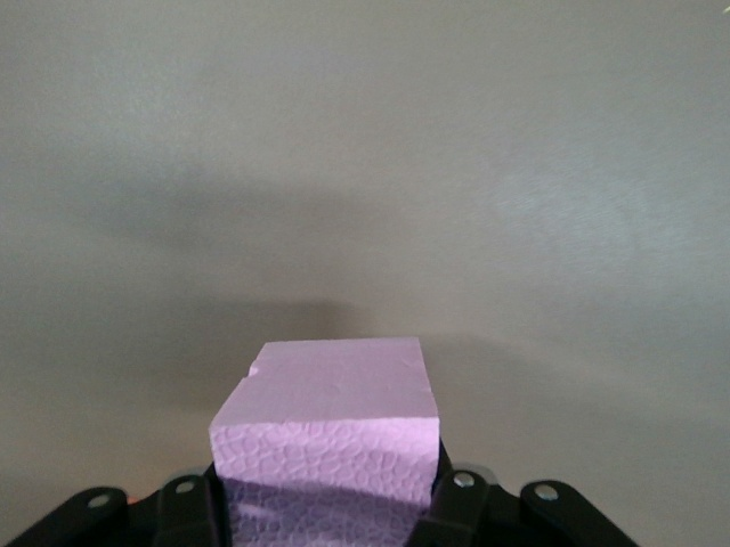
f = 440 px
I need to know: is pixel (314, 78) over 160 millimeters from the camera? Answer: yes
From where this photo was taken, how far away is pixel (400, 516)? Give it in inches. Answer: approx. 4.4 inches
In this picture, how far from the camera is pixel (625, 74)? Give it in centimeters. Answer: approx. 20.6 centimeters
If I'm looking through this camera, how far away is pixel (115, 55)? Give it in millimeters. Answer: approx. 219 millimeters
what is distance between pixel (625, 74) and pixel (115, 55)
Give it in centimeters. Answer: approx. 24.9 centimeters
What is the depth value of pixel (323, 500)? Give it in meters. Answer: approx. 0.111 meters
